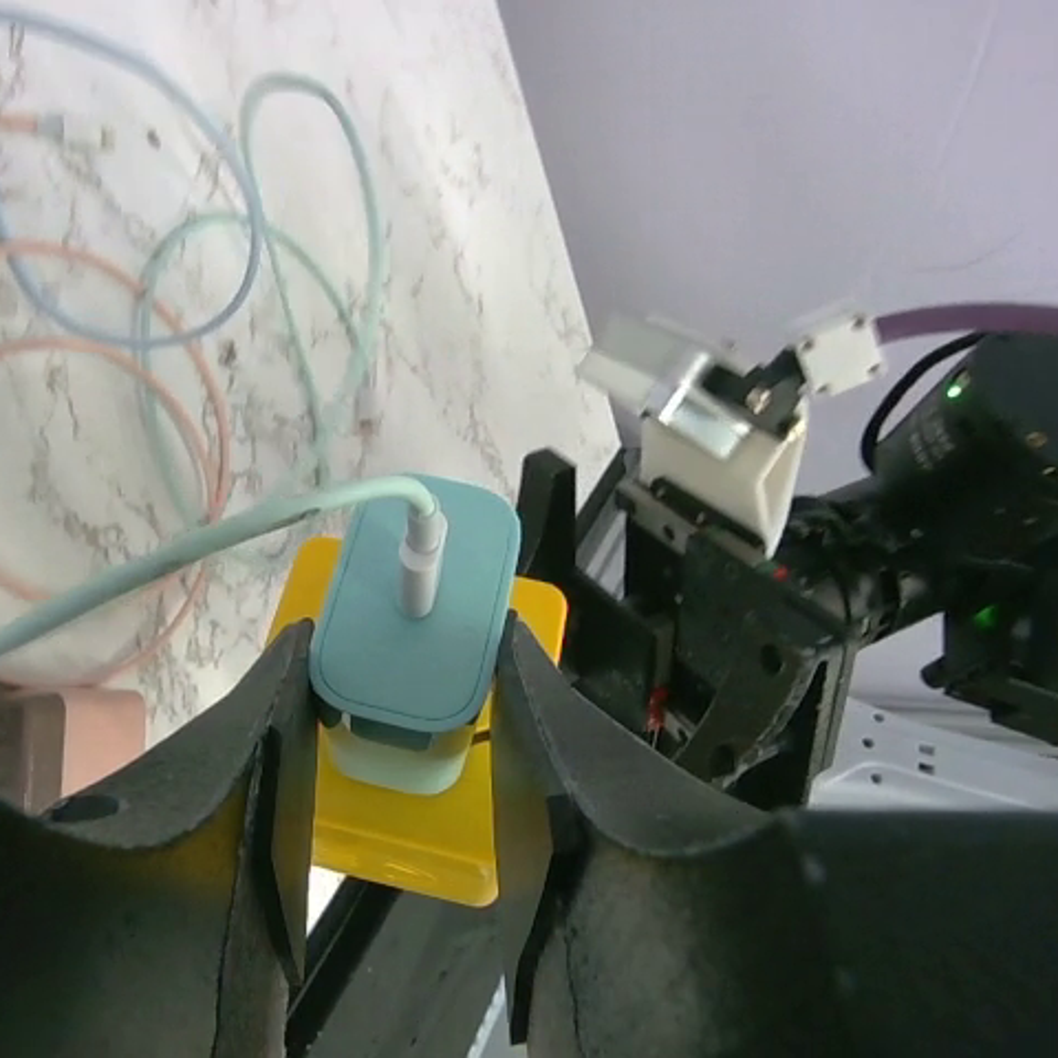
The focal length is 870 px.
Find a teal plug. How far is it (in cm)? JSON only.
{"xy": [406, 677], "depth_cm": 12.5}
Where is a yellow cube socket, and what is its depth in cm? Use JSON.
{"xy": [430, 847], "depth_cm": 15.8}
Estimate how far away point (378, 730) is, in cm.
12.8
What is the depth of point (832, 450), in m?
0.692
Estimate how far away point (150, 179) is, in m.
0.324
